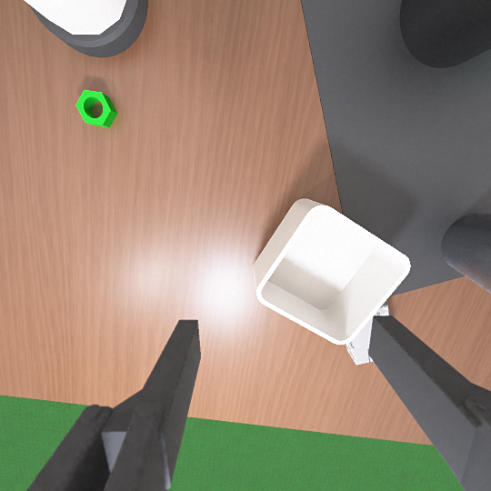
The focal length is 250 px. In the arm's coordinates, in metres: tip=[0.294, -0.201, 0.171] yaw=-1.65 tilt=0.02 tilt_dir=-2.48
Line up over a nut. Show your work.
Nut: at (88, 105)
Spot straight below the gripper: (259, 246)
Offset right in the picture ≈ -0.152 m
Offset up in the picture ≈ 0.137 m
Picture right, in the arm's axes = (cos(yaw), sin(yaw)) = (cos(-1.65), sin(-1.65)) = (-0.079, -0.997)
Picture up, in the arm's axes = (-sin(yaw), cos(yaw)) = (0.997, -0.079)
Move = offset right · picture right + offset up · picture up = -0.152 · (-0.079, -0.997) + 0.137 · (0.997, -0.079) = (0.149, 0.141) m
Target = tip + move = (0.294, -0.201) + (0.149, 0.141) = (0.443, -0.060) m
Length of the move = √(0.149² + 0.141²) = 0.205 m
Lined up to begin with (within 0.02 m)? 0.205 ≥ 0.02, so no
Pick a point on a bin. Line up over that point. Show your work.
Bin: at (326, 271)
Spot straight below the gripper: (259, 246)
Offset right in the picture ≈ 0.071 m
Offset up in the picture ≈ -0.027 m
Picture right, in the arm's axes = (cos(yaw), sin(yaw)) = (cos(-1.65), sin(-1.65)) = (-0.079, -0.997)
Picture up, in the arm's axes = (-sin(yaw), cos(yaw)) = (0.997, -0.079)
Move = offset right · picture right + offset up · picture up = 0.071 · (-0.079, -0.997) + (-0.027) · (0.997, -0.079) = (-0.033, -0.069) m
Target = tip + move = (0.294, -0.201) + (-0.033, -0.069) = (0.261, -0.270) m
Length of the move = √((-0.033)² + (-0.069)²) = 0.076 m
Lined up to begin with (within 0.02 m)? 0.076 ≥ 0.02, so no
